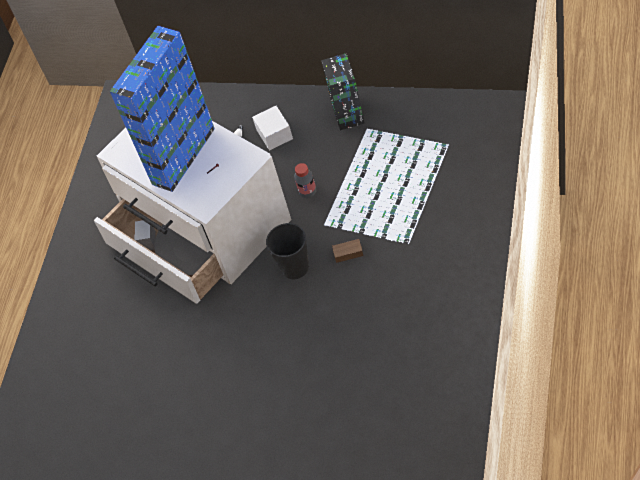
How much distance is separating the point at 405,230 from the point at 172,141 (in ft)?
1.914

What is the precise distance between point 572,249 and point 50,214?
1.639 meters

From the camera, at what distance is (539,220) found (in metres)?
2.722

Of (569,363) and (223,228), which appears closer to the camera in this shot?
(223,228)

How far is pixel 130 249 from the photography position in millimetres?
2946

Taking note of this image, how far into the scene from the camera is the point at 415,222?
2.958 meters

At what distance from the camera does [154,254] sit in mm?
2911

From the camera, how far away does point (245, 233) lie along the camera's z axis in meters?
2.890

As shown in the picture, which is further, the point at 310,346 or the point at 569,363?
the point at 569,363

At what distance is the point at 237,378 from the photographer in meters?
2.802

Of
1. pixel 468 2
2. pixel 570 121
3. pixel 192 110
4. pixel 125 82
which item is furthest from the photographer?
pixel 570 121

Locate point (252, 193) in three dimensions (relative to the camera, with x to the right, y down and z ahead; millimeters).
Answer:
(-149, -103, 2834)

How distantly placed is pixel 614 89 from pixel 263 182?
5.226 feet

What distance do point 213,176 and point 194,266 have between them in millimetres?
250

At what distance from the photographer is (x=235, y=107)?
10.660ft

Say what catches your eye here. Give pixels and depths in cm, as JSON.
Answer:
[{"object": "cup", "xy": [289, 249], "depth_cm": 293.6}]

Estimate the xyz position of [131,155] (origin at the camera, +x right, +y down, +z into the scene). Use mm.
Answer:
(-425, -191, 2892)

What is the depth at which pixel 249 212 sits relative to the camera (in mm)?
2861
